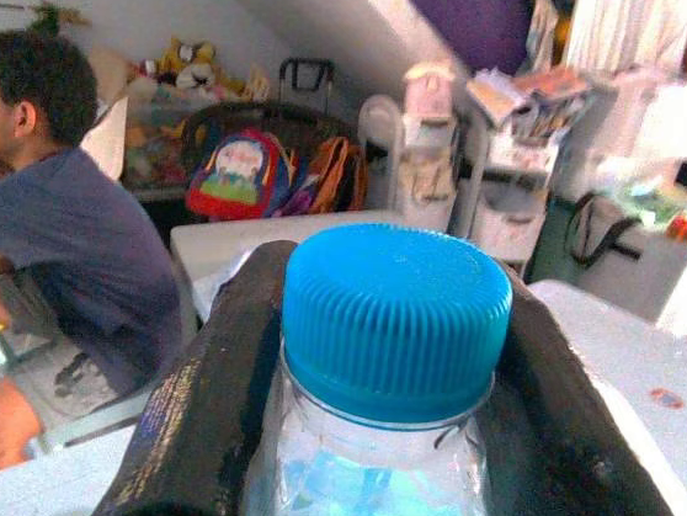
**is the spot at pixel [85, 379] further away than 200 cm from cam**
nope

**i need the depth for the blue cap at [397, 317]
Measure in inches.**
2.3 in

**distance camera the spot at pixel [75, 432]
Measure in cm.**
84.3 cm

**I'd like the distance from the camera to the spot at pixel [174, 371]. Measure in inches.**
2.5 in

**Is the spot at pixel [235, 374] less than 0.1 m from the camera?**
yep

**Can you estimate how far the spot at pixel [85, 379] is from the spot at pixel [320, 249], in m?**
0.912 m

